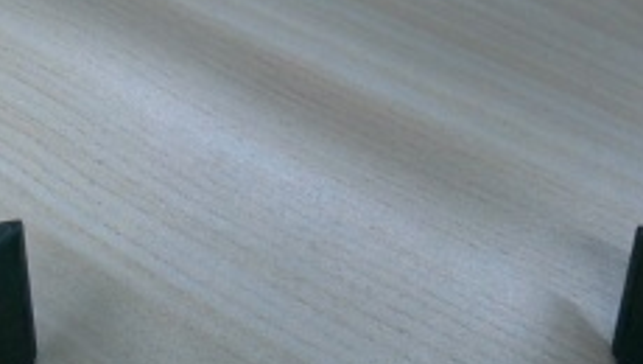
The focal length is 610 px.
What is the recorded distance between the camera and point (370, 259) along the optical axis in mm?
105

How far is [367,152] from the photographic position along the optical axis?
116mm

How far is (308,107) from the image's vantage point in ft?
0.39

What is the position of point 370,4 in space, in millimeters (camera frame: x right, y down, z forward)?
(10, -38, 134)

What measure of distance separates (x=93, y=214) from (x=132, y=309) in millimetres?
20

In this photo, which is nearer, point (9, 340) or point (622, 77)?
point (9, 340)

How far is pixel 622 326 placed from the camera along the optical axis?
9.3 centimetres

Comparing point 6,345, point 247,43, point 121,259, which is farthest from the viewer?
point 247,43

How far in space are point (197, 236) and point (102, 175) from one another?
0.073 ft

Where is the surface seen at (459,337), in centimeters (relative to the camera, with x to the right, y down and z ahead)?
(2.2, 2.5, 9.9)

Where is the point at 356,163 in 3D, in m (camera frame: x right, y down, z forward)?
(0.006, -0.003, 0.114)

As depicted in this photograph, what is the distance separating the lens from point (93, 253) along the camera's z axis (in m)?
0.10

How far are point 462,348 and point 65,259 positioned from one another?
6.8 cm

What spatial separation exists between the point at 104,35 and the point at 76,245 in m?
0.05

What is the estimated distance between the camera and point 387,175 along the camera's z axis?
114 millimetres

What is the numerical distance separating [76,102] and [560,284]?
95 millimetres

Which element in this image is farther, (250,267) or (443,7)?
(443,7)

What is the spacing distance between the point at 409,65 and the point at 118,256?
0.07 meters

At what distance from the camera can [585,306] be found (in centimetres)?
10.3

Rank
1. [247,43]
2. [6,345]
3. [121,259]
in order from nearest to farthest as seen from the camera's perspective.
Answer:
[6,345] < [121,259] < [247,43]

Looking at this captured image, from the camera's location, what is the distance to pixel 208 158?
4.45 inches

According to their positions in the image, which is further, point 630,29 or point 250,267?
point 630,29

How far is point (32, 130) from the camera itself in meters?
0.11
